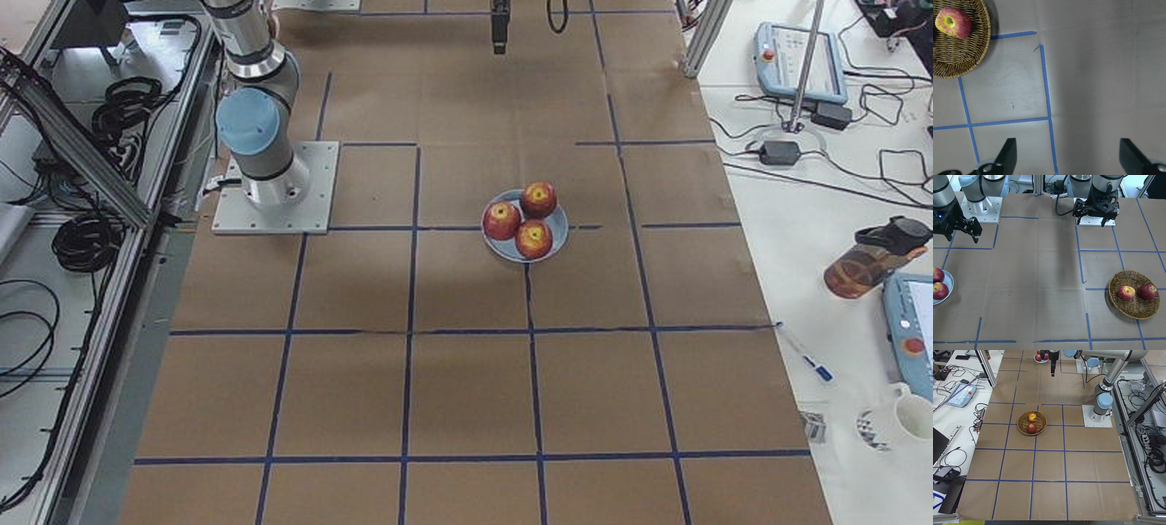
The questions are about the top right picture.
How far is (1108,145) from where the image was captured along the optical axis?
0.49 metres

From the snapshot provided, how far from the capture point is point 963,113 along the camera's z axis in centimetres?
48.3

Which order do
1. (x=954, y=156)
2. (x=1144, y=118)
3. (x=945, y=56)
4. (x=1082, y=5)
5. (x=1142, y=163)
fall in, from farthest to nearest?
(x=954, y=156), (x=1144, y=118), (x=945, y=56), (x=1082, y=5), (x=1142, y=163)

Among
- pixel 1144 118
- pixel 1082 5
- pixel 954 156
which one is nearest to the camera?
pixel 1082 5

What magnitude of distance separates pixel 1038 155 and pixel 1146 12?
19.02 inches

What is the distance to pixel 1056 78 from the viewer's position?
455 millimetres

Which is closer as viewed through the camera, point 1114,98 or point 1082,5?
point 1082,5

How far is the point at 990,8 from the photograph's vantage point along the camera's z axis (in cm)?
42.3

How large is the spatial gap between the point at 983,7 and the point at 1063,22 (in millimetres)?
190

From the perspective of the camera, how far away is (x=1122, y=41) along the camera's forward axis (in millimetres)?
430

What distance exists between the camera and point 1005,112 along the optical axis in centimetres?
48.0

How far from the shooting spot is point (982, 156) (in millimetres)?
512

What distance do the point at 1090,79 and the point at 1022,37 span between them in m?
0.21

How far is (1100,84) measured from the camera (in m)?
0.46

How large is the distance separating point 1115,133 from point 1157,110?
0.13m

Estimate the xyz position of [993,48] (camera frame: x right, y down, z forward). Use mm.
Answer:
(-150, -103, 443)

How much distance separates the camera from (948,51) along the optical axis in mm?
440

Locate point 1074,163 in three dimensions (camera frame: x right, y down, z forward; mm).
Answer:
(69, 231, 509)

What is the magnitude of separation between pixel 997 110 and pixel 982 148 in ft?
0.44

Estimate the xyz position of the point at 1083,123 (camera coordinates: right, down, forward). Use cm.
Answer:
(9.1, 10.4, 48.0)

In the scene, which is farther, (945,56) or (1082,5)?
(945,56)

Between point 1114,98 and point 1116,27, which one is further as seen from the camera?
point 1114,98

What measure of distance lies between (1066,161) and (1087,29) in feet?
1.25
